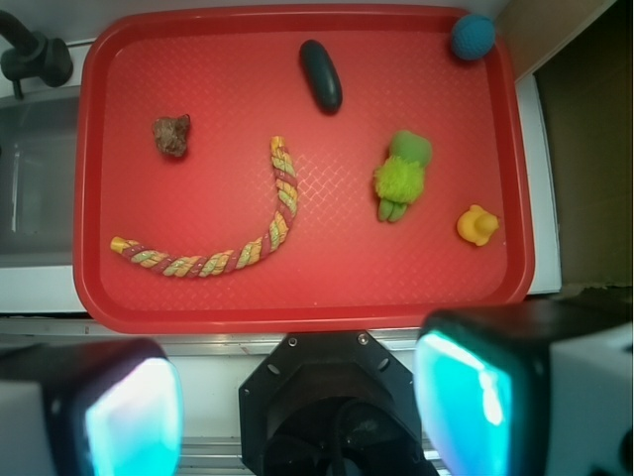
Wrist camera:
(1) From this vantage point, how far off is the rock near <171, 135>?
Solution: 277 mm.
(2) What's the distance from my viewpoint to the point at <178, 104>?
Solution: 301 mm.
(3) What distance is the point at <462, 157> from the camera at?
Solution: 304 mm.
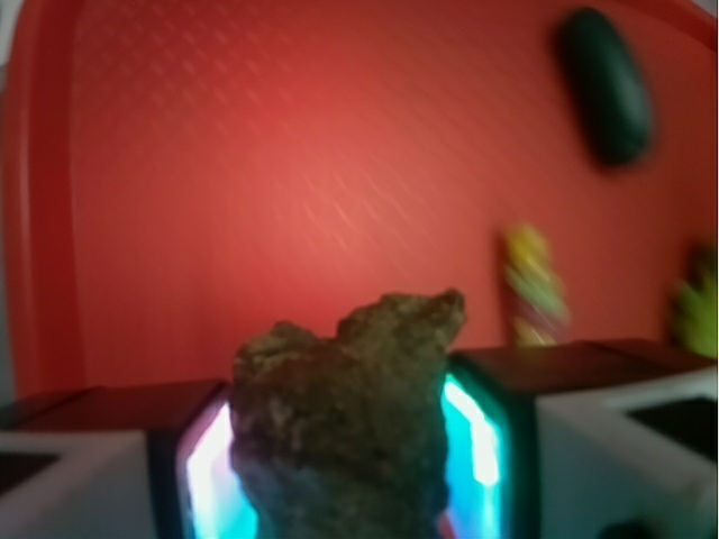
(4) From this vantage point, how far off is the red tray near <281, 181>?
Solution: 139 mm.
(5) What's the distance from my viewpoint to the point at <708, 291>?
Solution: 151 mm.
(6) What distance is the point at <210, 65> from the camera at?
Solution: 131 mm.
